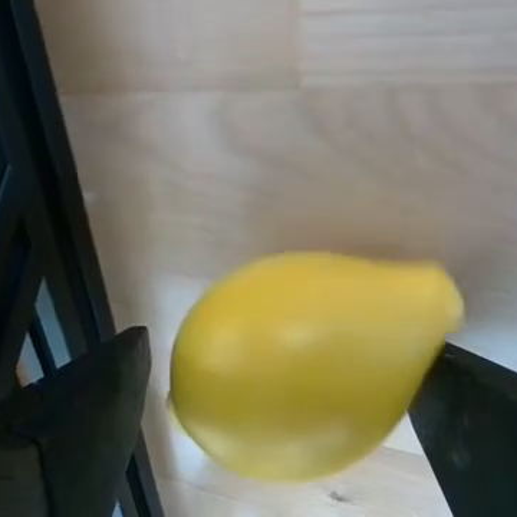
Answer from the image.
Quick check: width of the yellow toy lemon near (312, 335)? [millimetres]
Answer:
49
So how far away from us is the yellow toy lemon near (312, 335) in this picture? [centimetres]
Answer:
8.6
